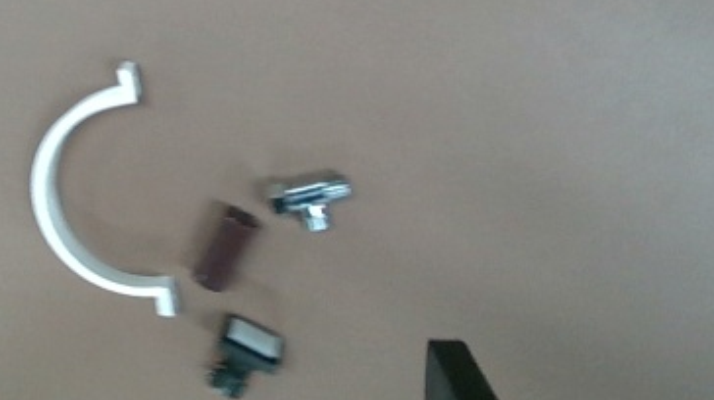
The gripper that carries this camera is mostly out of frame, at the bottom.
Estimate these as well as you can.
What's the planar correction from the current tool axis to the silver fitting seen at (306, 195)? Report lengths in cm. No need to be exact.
right: 5 cm and down: 5 cm

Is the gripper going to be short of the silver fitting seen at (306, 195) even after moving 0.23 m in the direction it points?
yes

